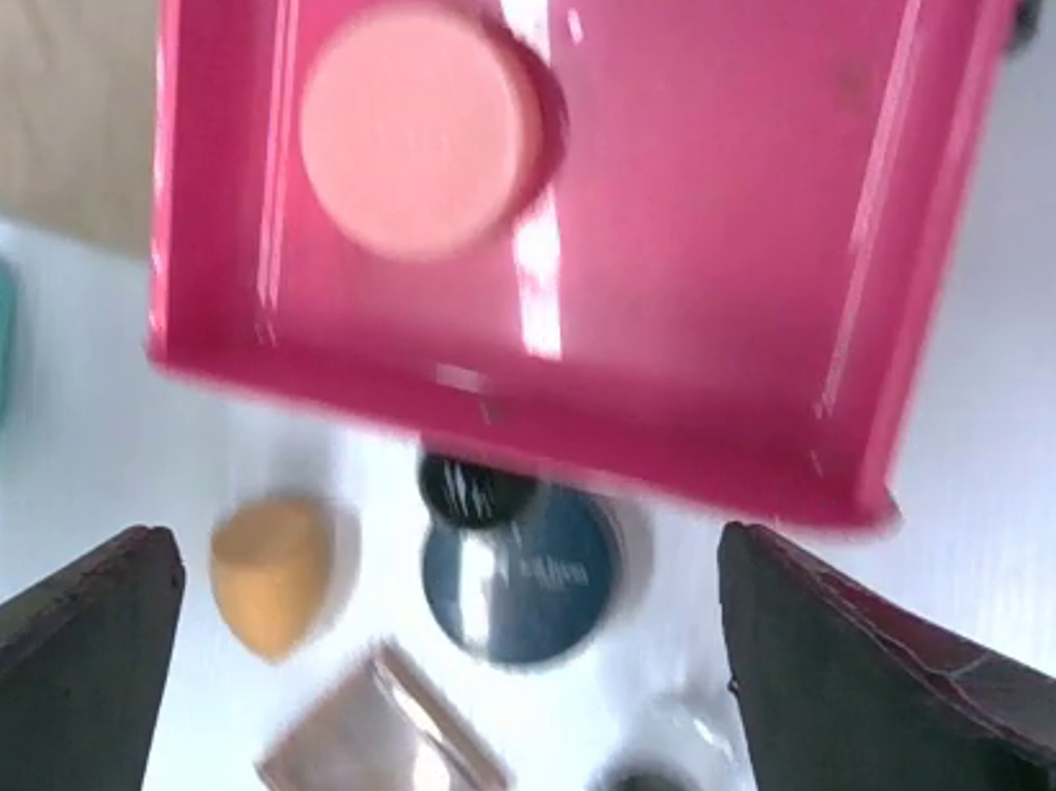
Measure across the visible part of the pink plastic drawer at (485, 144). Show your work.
Physical span ≈ 17.1 cm
Opposite edges: (160, 130), (969, 165)
Span in the image = √((969 - 160)² + (165 - 130)²) = 810 px
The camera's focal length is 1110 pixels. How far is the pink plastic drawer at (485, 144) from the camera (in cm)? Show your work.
Depth = focal length × physical span / span in the image = 1110 × 17.1 / 810 = 23.4 cm
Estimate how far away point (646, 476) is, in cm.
23.1
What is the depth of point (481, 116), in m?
0.244
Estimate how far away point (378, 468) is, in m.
0.396
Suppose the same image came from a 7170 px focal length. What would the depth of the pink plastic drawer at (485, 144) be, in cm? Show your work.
Depth = focal length × physical span / span in the image = 7170 × 17.1 / 810 = 151.4 cm
